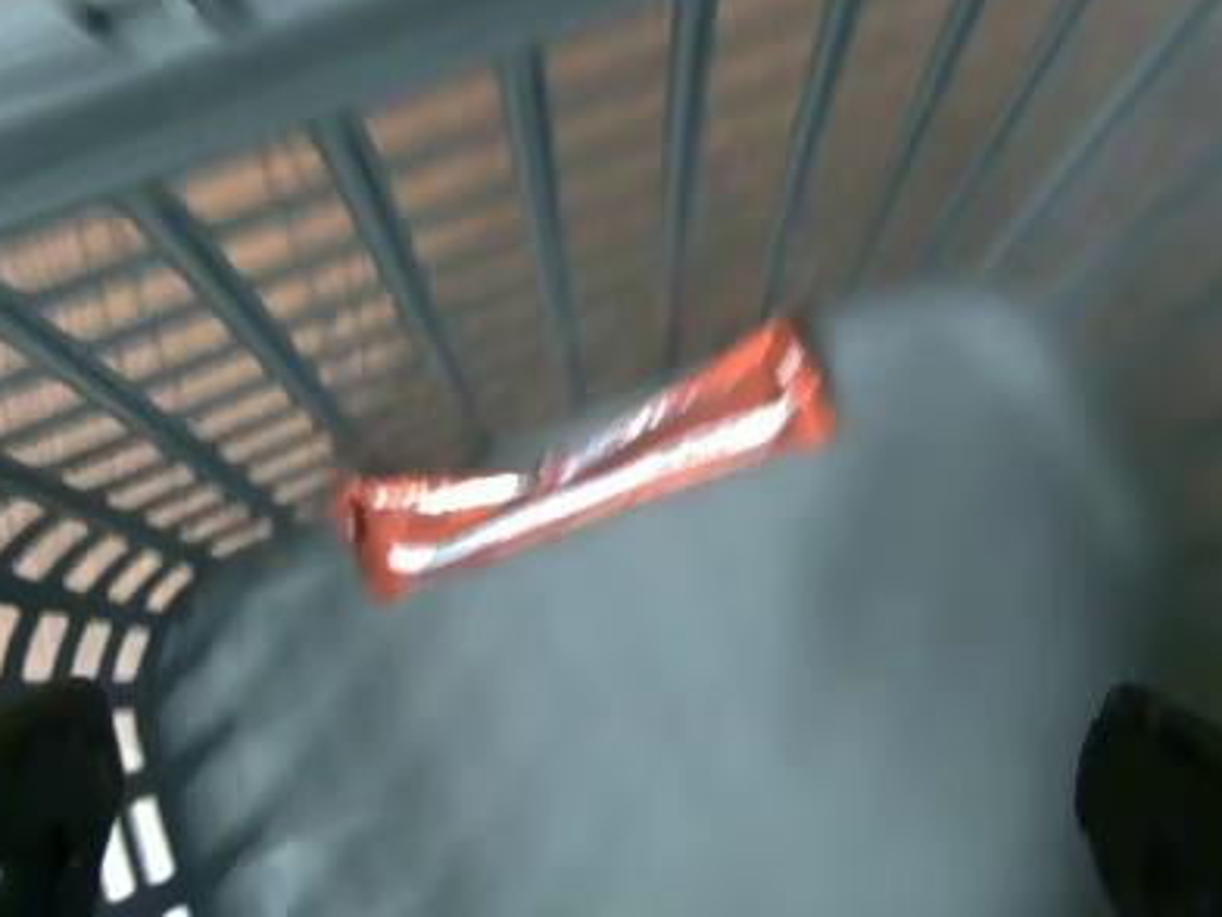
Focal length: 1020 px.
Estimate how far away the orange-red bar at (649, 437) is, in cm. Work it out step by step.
True size ≈ 18.5 cm
Endpoints: (354, 549), (823, 372)
Size in pixels = sqrt((823 - 354)^2 + (549 - 372)^2) = 501 px
Distance = focal length * true size / size in pixels = 1020 * 18.5 / 501 = 37.7 cm
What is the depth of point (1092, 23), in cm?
26.6
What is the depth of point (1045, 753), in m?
0.349
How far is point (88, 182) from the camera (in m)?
0.181
